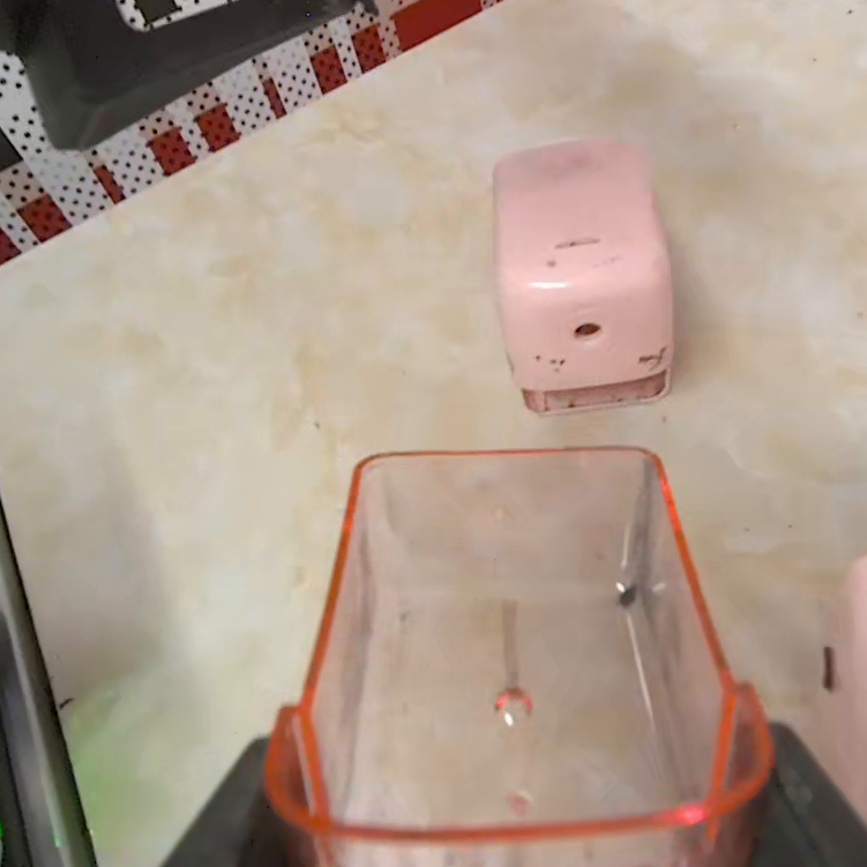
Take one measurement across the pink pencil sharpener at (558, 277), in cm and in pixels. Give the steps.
True span ≈ 5.2 cm
Opposite edges: (498, 283), (669, 266)
Apparent span = √((669 - 498)² + (283 - 266)²) = 172 px
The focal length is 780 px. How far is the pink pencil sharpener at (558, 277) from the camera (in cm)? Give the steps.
Depth = focal length × true span / apparent span = 780 × 5.2 / 172 = 23.6 cm
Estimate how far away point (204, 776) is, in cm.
23.6
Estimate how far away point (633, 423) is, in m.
0.29
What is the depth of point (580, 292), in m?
0.23
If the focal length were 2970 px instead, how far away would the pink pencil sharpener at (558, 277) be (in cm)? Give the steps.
Depth = focal length × true span / apparent span = 2970 × 5.2 / 172 = 89.8 cm
